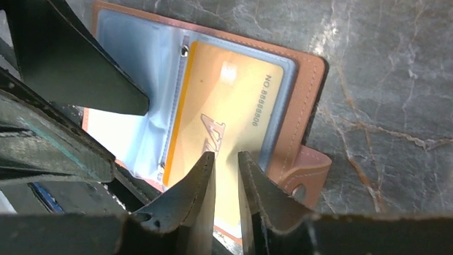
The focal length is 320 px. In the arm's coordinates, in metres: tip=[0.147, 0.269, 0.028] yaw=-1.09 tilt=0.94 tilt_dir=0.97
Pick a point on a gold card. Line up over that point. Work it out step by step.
Gold card: pixel (231, 82)
Going straight down, the gripper lands at: (247, 151)
Gap right in the picture ≈ -0.003 m
Gap up in the picture ≈ 0.035 m
Picture right, in the arm's axes = (cos(yaw), sin(yaw)) = (cos(-1.09), sin(-1.09)) = (0.462, -0.887)
Picture up, in the arm's axes = (-sin(yaw), cos(yaw)) = (0.887, 0.462)
Move = gap right × picture right + gap up × picture up = -0.003 × (0.462, -0.887) + 0.035 × (0.887, 0.462) = (0.030, 0.019) m
Target = tip + move = (0.147, 0.269) + (0.030, 0.019) = (0.177, 0.288) m
Length of the move = √(0.030² + 0.019²) = 0.036 m
Lined up already (within 0.02 m)? 0.036 ≥ 0.02, so no
